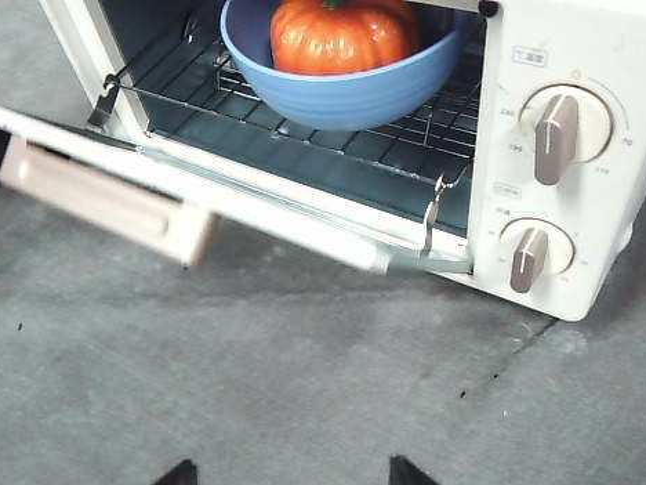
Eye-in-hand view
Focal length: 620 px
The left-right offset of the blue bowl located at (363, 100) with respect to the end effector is 4 cm right.
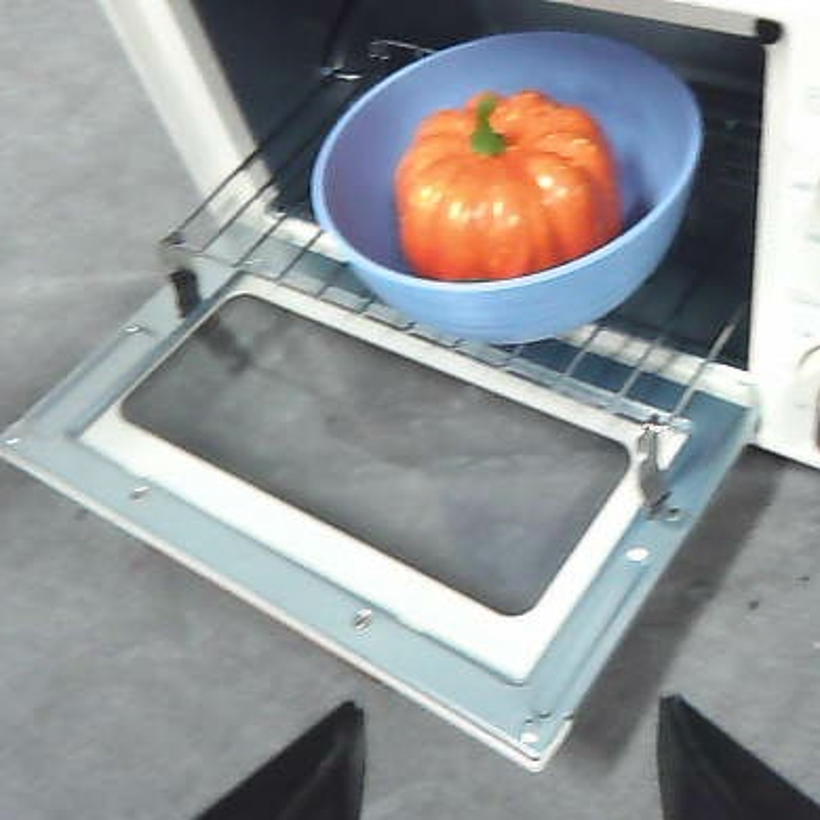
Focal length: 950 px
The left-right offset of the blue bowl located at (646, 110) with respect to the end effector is 5 cm right.
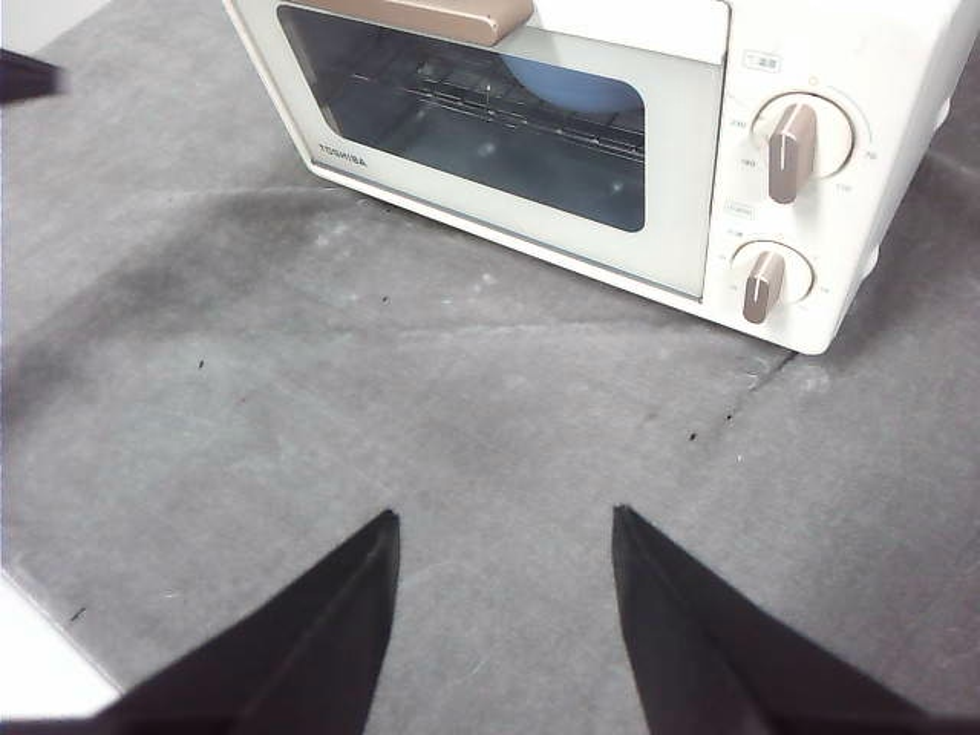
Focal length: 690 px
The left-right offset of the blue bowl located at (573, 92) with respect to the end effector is 3 cm right.
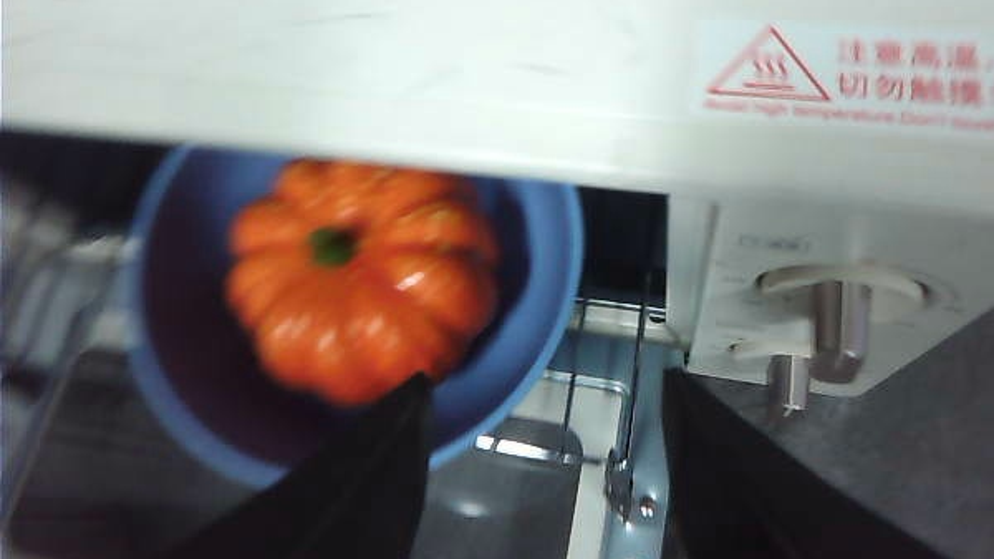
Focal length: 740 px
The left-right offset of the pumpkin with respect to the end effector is 5 cm left.
